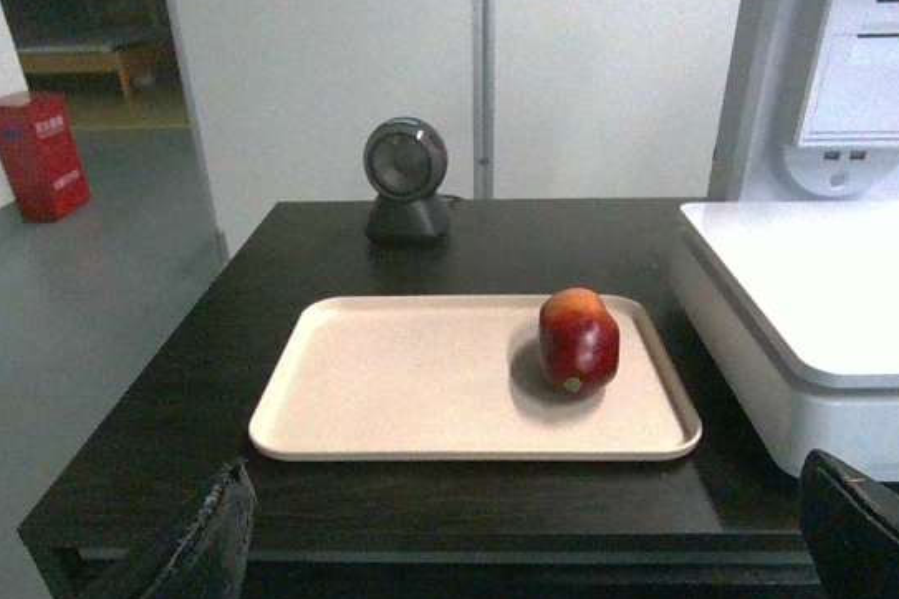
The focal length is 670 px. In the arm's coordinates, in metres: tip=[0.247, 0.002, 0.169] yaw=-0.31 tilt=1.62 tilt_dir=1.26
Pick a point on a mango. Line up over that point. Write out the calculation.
Mango: at (580, 340)
Going straight down, the gripper lands: below the picture
Offset right in the picture ~ 0.075 m
Offset up in the picture ~ 0.330 m
Picture right, in the arm's axes = (cos(yaw), sin(yaw)) = (cos(-0.31), sin(-0.31)) = (0.952, -0.305)
Picture up, in the arm's axes = (-sin(yaw), cos(yaw)) = (0.305, 0.952)
Move = offset right * picture right + offset up * picture up = 0.075 * (0.952, -0.305) + 0.330 * (0.305, 0.952) = (0.172, 0.291) m
Target = tip + move = (0.247, 0.002) + (0.172, 0.291) = (0.419, 0.293) m
Distance to move = sqrt(0.172**2 + 0.291**2) = 0.338 m
Already lined up (within 0.02 m)? 0.338 >= 0.02, so no
